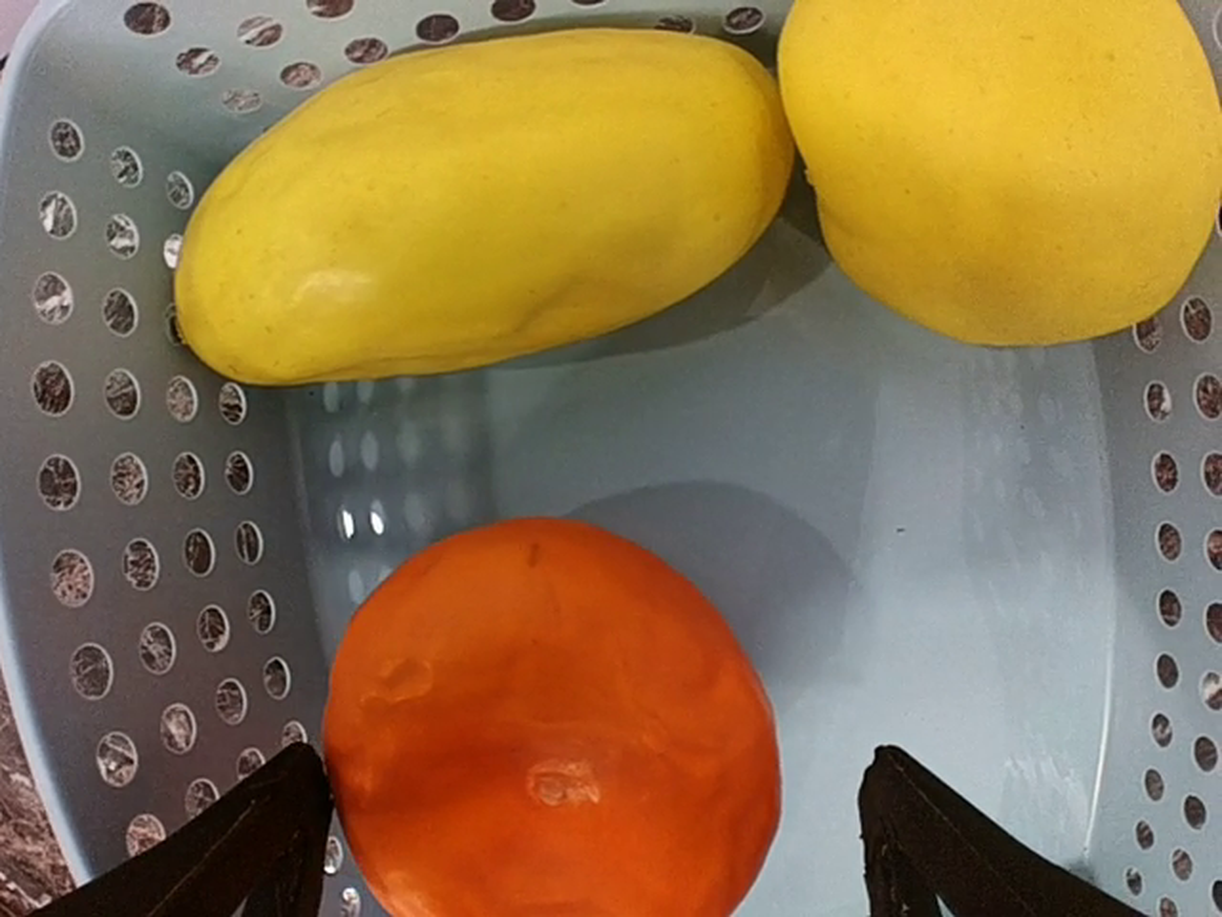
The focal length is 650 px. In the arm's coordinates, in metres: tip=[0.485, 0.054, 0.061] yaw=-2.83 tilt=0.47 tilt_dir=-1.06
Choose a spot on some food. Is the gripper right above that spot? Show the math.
Food: pixel (548, 734)
Where the gripper would land: (595, 791)
Offset right in the image: about -0.005 m
Offset up in the image: about 0.015 m
Image right, in the arm's axes = (cos(yaw), sin(yaw)) = (cos(-2.83), sin(-2.83)) = (-0.952, -0.307)
Image up, in the arm's axes = (-sin(yaw), cos(yaw)) = (0.307, -0.952)
Move = offset right * image right + offset up * image up = -0.005 * (-0.952, -0.307) + 0.015 * (0.307, -0.952) = (0.009, -0.013) m
New position = tip + move = (0.485, 0.054) + (0.009, -0.013) = (0.494, 0.041) m
Length of the move = sqrt(0.009^2 + (-0.013)^2) = 0.016 m
Lined up (within 0.02 m)? 0.016 < 0.02, so yes
